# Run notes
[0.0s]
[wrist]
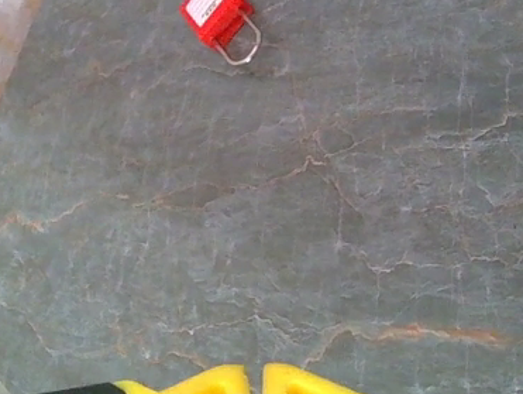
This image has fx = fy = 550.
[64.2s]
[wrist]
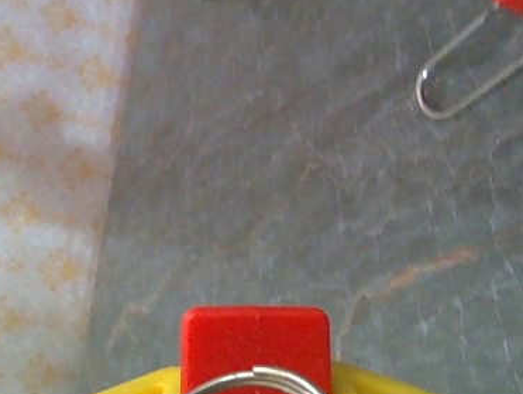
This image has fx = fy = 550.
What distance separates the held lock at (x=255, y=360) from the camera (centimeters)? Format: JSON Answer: {"answer_cm": 7.5}
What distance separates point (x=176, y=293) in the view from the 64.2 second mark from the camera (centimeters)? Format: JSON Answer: {"answer_cm": 48.4}
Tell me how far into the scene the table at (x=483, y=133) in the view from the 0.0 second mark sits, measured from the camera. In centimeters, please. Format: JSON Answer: {"answer_cm": 24.9}
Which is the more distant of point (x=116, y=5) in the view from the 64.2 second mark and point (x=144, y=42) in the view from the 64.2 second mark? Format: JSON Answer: {"answer": "point (x=116, y=5) in the view from the 64.2 second mark"}
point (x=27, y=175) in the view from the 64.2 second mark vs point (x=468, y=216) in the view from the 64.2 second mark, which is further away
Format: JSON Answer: {"answer": "point (x=27, y=175) in the view from the 64.2 second mark"}
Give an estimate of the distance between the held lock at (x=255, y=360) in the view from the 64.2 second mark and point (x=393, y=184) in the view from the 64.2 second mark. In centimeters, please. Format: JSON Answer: {"answer_cm": 21.8}
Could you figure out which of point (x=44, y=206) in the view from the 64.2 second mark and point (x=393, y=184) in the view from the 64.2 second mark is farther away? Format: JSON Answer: {"answer": "point (x=44, y=206) in the view from the 64.2 second mark"}
